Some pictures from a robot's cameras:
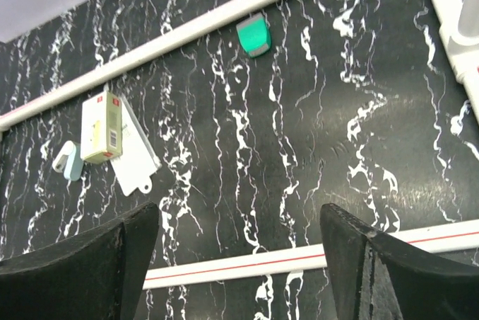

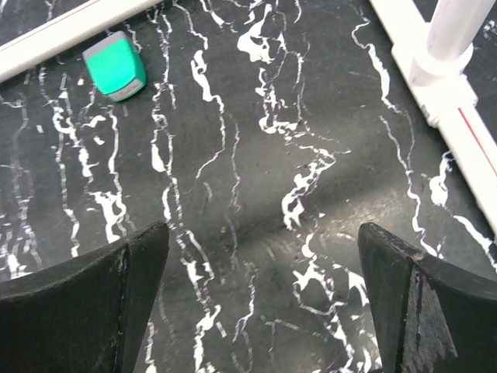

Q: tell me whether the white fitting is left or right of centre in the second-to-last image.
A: Left
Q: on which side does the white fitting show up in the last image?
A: Left
